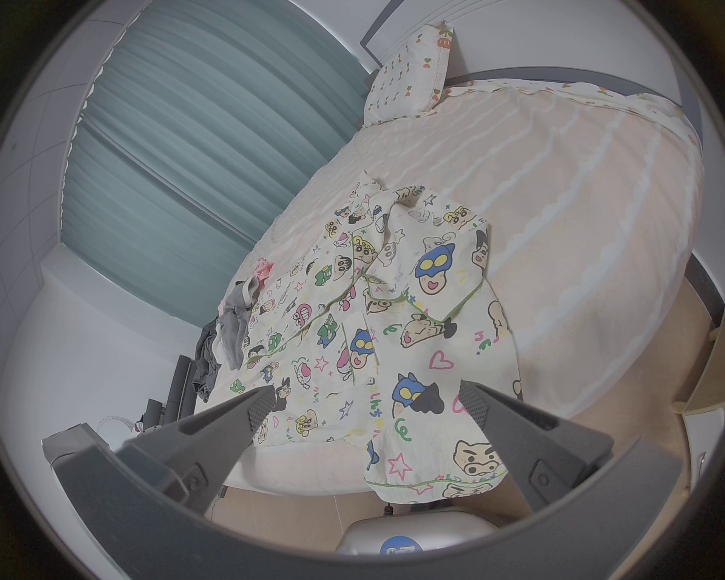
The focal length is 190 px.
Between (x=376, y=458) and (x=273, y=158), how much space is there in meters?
1.751

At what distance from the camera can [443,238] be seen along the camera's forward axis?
8.99 inches

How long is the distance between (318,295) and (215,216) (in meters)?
1.705

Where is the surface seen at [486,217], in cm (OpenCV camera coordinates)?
(14.9, -8.8, 20.2)

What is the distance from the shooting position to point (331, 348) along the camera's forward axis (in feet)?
0.908

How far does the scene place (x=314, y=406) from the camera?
0.242 metres

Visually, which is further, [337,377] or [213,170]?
[213,170]

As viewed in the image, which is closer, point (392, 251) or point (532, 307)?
point (532, 307)

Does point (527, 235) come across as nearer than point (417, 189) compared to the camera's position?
Yes

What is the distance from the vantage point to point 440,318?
0.579ft

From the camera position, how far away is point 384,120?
27.89 inches

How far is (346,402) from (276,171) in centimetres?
167.2

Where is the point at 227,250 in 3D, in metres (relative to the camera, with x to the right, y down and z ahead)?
(-1.283, -0.386, 1.621)

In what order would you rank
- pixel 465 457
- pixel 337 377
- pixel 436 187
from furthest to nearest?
pixel 436 187, pixel 337 377, pixel 465 457

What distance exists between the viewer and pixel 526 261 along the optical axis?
15.1cm

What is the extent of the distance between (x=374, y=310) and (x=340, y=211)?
1.027ft

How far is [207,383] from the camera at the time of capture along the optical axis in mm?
635

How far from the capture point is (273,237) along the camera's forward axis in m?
1.008

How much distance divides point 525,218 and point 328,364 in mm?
307

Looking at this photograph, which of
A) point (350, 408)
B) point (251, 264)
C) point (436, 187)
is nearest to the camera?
point (350, 408)

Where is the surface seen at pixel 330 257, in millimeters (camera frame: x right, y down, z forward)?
(-66, -68, 394)

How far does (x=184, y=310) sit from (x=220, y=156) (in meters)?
1.874

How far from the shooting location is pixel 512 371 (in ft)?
0.412
